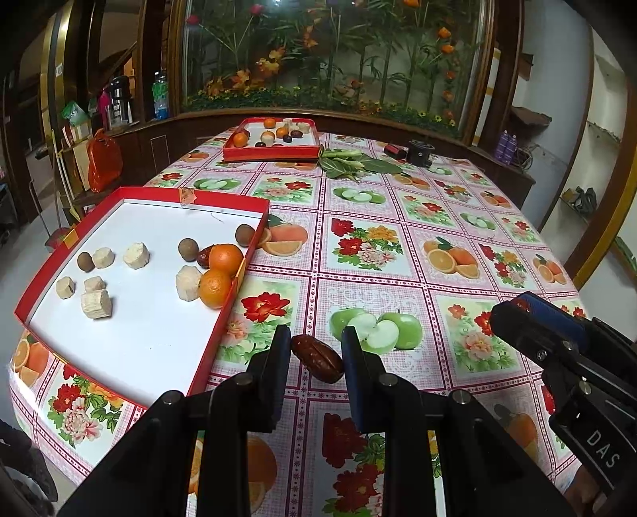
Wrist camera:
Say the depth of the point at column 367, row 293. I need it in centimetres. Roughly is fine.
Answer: 24 cm
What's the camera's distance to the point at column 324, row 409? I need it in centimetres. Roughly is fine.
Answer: 15 cm
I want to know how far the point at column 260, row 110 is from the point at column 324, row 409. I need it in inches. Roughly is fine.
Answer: 53 in
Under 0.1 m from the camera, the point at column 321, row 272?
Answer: no
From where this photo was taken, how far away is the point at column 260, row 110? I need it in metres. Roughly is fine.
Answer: 1.07 m
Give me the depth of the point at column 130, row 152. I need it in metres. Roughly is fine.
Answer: 1.01 m
